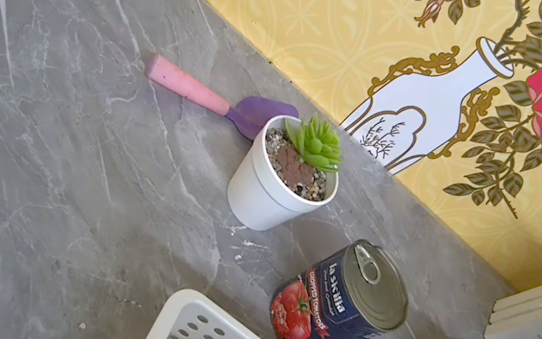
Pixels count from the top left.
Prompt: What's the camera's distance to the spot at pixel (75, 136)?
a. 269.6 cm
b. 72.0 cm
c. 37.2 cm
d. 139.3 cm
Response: c

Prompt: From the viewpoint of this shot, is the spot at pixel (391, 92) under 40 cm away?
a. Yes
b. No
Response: b

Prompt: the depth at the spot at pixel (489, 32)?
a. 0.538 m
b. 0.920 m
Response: a

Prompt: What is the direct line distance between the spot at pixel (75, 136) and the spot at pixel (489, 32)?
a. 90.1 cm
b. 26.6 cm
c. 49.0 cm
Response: c

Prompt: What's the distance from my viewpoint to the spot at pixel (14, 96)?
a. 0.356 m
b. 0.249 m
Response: a

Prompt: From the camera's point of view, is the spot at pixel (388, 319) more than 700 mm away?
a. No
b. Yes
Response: a

